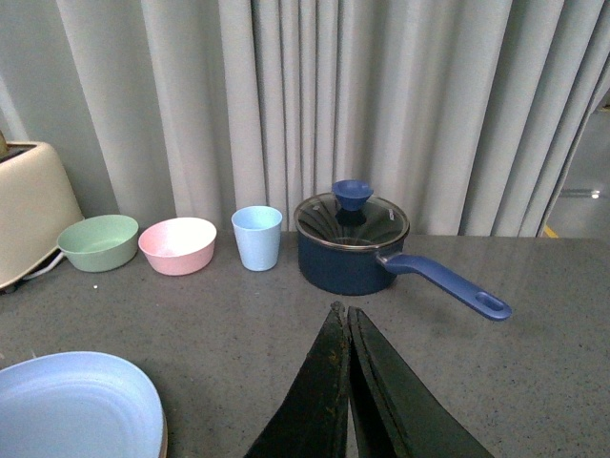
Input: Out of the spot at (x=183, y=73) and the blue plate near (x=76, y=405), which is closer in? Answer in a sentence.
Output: Of the spot at (x=183, y=73) and the blue plate near (x=76, y=405), the shallower in depth is the blue plate near (x=76, y=405).
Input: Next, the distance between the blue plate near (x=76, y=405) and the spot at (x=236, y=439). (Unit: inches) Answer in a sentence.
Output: The distance of the blue plate near (x=76, y=405) from the spot at (x=236, y=439) is about 6.4 inches.
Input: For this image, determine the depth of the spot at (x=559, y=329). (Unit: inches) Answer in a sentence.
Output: The depth of the spot at (x=559, y=329) is 19.3 inches.
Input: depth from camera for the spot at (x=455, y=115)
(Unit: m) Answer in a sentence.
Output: From the lens, the spot at (x=455, y=115) is about 0.603 metres away.
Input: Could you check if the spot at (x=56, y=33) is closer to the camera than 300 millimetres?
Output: nope
